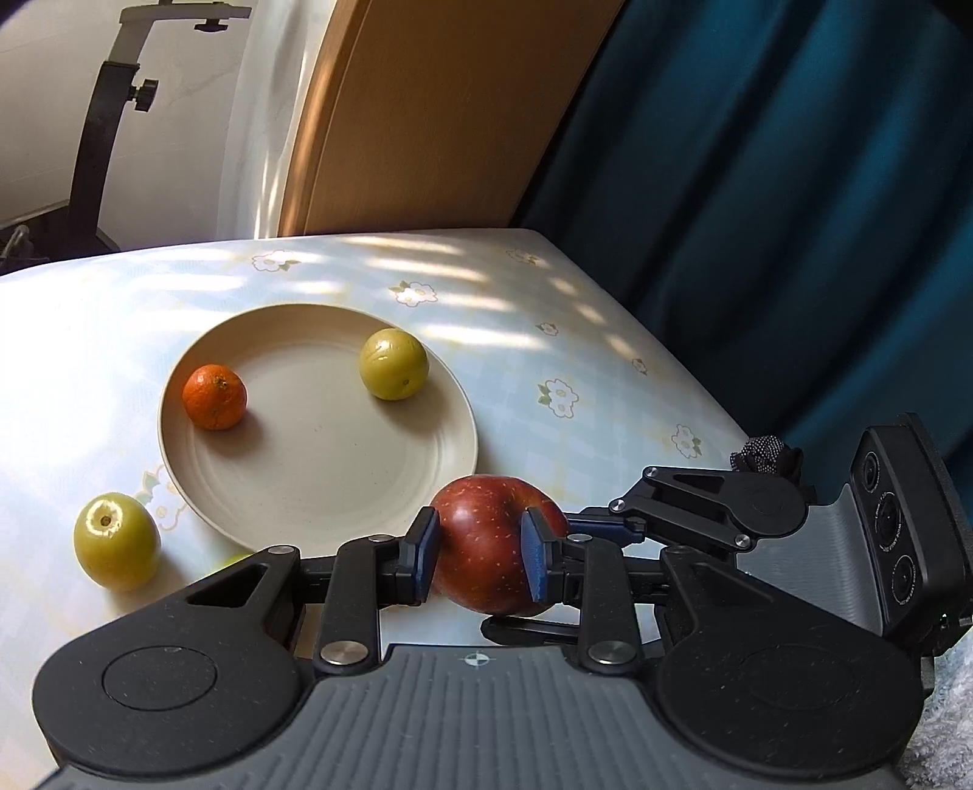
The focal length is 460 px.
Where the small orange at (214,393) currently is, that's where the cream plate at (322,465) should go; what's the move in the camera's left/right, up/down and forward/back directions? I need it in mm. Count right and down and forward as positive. [-55, -41, -33]
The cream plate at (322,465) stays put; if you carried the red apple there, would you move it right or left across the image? left
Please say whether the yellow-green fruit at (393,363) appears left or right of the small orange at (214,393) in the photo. right
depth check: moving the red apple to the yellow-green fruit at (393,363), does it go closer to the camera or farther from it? farther
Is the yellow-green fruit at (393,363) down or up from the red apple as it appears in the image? up
